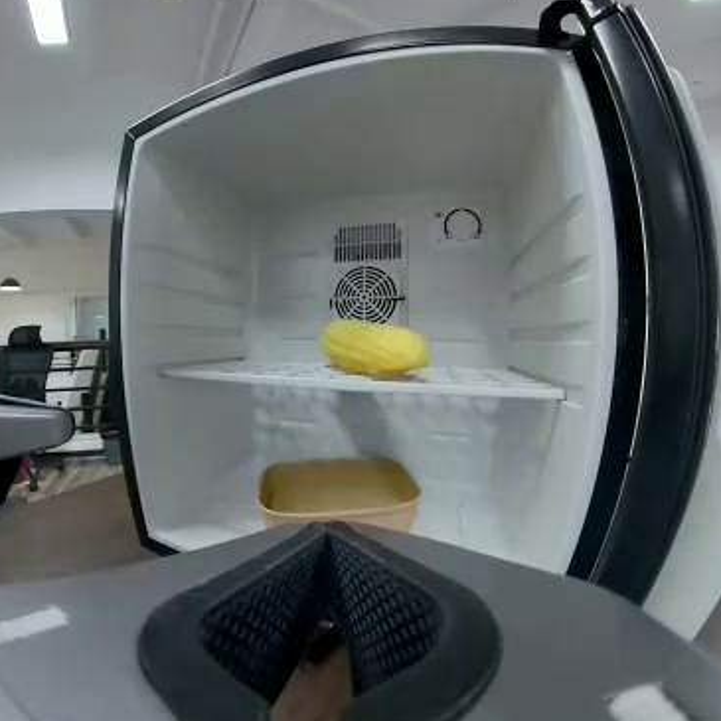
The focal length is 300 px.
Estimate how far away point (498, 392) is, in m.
0.20
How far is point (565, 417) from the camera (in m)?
0.18
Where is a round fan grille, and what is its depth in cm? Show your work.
Location: (368, 293)
Edge pixels: (334, 290), (402, 298)
Size in the image = sqrt((402 - 334)**2 + (298 - 290)**2) = 68 px
Real size ~ 9.3 cm
Depth = focal length * real size / size in the image = 300 * 9.3 / 68 = 41.0 cm
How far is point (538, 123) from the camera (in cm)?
17.5
